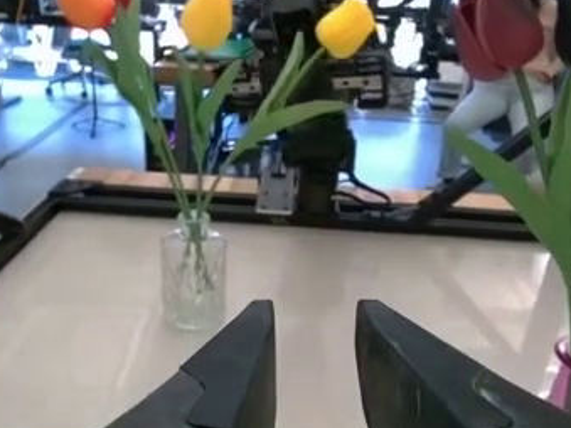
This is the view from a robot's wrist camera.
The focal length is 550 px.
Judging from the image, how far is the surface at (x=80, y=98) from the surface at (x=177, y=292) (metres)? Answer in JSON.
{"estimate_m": 5.058}
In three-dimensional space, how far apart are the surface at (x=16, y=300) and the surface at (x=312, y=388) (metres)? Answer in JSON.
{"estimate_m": 0.329}
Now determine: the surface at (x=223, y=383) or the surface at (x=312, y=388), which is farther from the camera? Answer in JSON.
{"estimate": "surface at (x=312, y=388)"}
